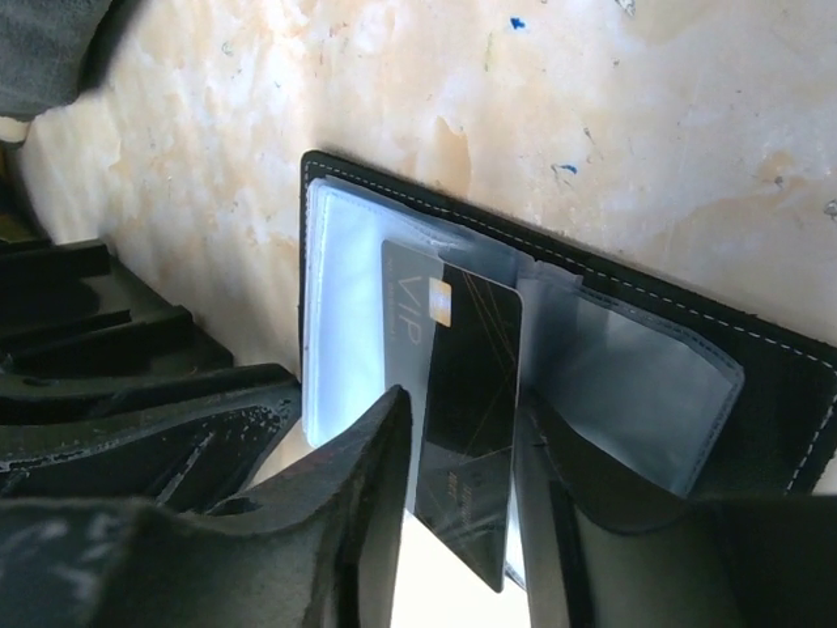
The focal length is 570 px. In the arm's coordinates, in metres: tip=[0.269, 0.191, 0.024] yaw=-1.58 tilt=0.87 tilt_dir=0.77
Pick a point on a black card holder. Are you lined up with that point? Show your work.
Black card holder: at (799, 399)
Where the gripper would land if lowered vertically: (464, 395)
Gap right in the image ≈ 0.075 m
Gap up in the image ≈ 0.017 m
Image right, in the arm's axes = (cos(yaw), sin(yaw)) = (cos(-1.58), sin(-1.58)) = (-0.009, -1.000)
Image up, in the arm's axes = (-sin(yaw), cos(yaw)) = (1.000, -0.009)
Move = gap right * image right + gap up * image up = 0.075 * (-0.009, -1.000) + 0.017 * (1.000, -0.009) = (0.016, -0.075) m
New position = tip + move = (0.269, 0.191) + (0.016, -0.075) = (0.285, 0.116) m
Length of the move = sqrt(0.016^2 + (-0.075)^2) = 0.077 m
Lined up (within 0.02 m)? 0.077 >= 0.02, so no
